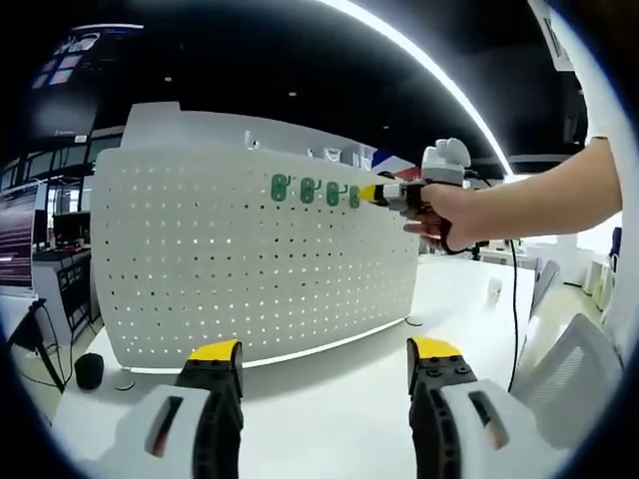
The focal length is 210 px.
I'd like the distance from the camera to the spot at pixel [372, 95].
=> about 222.2 centimeters
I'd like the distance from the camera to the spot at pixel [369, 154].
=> about 308.3 centimeters
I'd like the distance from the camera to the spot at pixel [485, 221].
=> about 19.6 centimeters
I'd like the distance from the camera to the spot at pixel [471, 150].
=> about 329.3 centimeters
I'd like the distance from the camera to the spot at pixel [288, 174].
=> about 32.8 centimeters
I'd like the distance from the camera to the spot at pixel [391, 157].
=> about 406.9 centimeters
